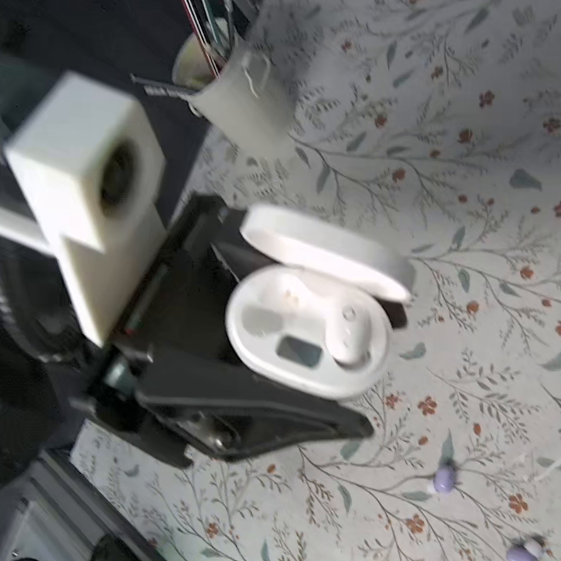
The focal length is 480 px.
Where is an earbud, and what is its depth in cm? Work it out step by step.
Pixel: (348, 317)
Edges: (348, 301), (348, 367)
Size in pixels = 367 - 301 = 66 px
True size ≈ 2.1 cm
Depth = focal length * true size / size in pixels = 480 * 2.1 / 66 = 15.3 cm
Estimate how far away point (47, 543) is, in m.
0.648
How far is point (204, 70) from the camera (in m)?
0.556
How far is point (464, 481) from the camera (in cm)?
40.2
